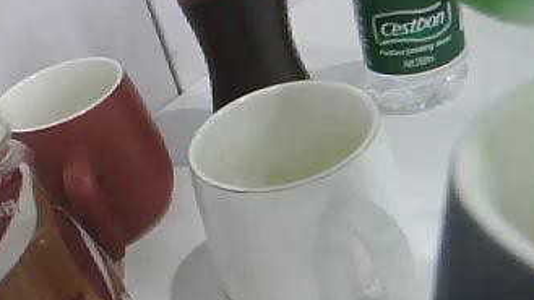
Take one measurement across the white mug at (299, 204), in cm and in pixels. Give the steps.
Physical size: about 8.0 cm
Opposite edges: (203, 224), (397, 184)
Size in pixels = sqrt((397 - 203)^2 + (224 - 184)^2) = 198 px
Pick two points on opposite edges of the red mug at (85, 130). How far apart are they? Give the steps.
Physical size: about 11.3 cm
Opposite edges: (46, 68), (150, 231)
Size in pixels = sqrt((150 - 46)^2 + (231 - 68)^2) = 193 px
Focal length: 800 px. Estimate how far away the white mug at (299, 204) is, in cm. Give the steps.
Depth = focal length * physical size / size in pixels = 800 * 8.0 / 198 = 32.3 cm
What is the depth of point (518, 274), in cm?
7.5
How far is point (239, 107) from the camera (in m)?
0.364
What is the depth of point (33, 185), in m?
0.277
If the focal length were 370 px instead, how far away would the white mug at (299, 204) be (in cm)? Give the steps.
Depth = focal length * physical size / size in pixels = 370 * 8.0 / 198 = 14.9 cm
